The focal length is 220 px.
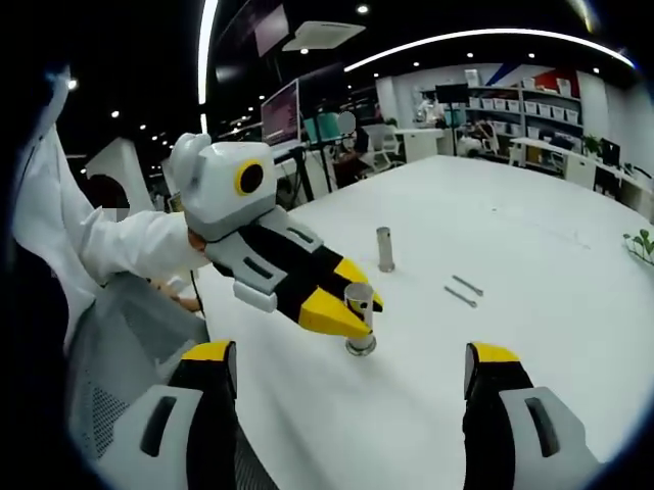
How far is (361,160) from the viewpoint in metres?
2.376

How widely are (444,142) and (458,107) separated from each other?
1999mm

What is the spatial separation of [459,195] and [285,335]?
529 millimetres

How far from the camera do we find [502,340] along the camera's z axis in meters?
0.169

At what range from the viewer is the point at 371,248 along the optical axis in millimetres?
377

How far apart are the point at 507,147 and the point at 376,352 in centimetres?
543.9

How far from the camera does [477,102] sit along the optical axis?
3552mm

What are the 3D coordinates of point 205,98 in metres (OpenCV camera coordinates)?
(-2.884, -3.240, 3.094)

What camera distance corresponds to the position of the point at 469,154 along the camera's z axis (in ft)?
11.713

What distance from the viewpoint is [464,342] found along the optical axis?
186 mm

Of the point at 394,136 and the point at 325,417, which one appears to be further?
the point at 394,136

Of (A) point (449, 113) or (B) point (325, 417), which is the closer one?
(B) point (325, 417)

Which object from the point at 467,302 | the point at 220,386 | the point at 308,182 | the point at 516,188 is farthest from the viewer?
the point at 308,182

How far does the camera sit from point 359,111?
190.85 inches

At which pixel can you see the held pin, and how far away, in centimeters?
(358, 315), 14.0 centimeters

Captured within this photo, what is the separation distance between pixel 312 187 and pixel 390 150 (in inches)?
76.68

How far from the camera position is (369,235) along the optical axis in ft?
1.366

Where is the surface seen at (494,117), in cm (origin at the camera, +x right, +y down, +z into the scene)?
(362.6, -311.9, 342.6)
